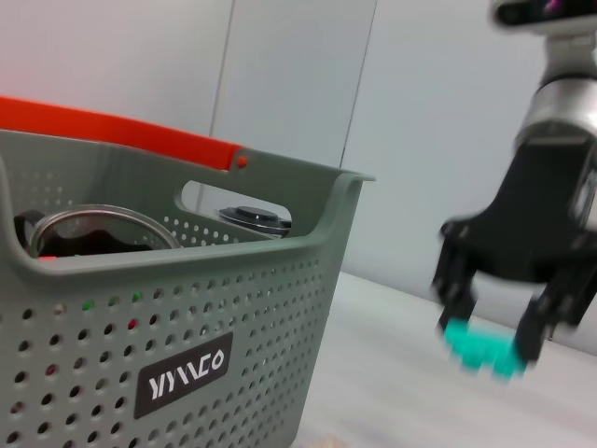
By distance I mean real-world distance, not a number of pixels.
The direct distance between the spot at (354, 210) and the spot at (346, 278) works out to 58.4 centimetres.
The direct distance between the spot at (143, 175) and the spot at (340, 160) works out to 56.0 centimetres.
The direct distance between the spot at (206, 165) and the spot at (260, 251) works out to 22.8 centimetres.
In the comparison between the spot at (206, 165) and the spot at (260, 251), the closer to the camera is the spot at (260, 251).
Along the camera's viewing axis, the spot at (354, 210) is 36.1 centimetres out.
